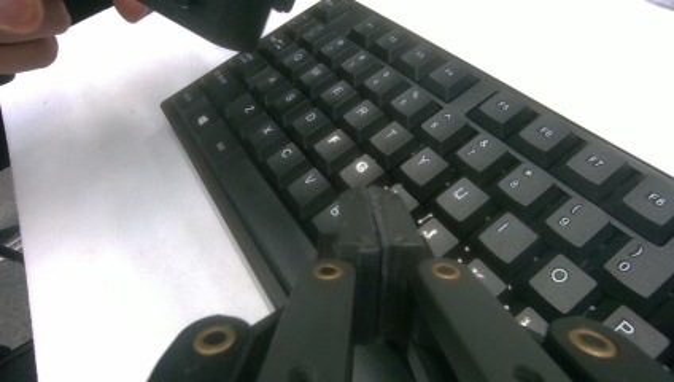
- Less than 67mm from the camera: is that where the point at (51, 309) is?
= no
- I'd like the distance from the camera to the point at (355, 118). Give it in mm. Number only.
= 149
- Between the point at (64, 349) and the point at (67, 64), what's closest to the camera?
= point at (64, 349)
